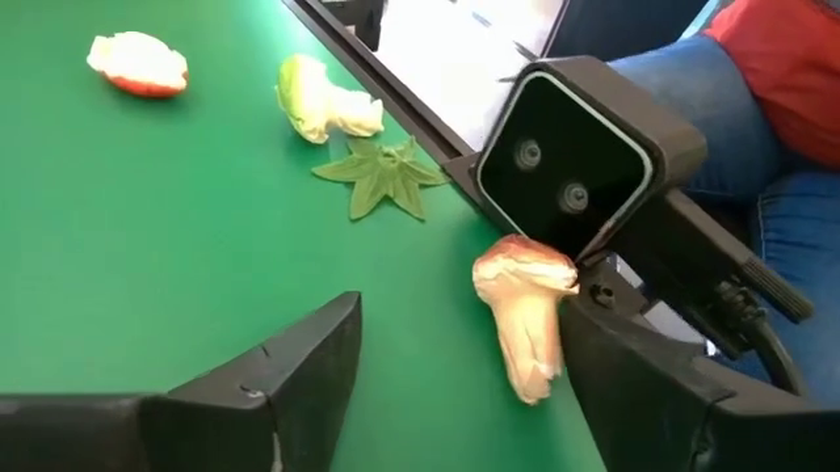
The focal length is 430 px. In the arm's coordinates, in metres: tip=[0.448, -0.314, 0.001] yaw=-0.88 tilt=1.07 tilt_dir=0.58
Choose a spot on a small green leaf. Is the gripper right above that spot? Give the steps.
Small green leaf: at (343, 171)
Where the gripper would land: (453, 333)
Error right in the picture ~ -0.037 m
Error up in the picture ~ 0.055 m
Picture right, in the arm's axes = (cos(yaw), sin(yaw)) = (cos(-0.88), sin(-0.88)) = (0.637, -0.771)
Picture up, in the arm's axes = (-sin(yaw), cos(yaw)) = (0.771, 0.637)
Move = error right * picture right + error up * picture up = -0.037 * (0.637, -0.771) + 0.055 * (0.771, 0.637) = (0.019, 0.064) m
Goal = tip + move = (0.448, -0.314) + (0.019, 0.064) = (0.467, -0.250) m
Length of the move = sqrt(0.019**2 + 0.064**2) = 0.067 m
Lined up (within 0.02 m)? 0.067 >= 0.02, so no
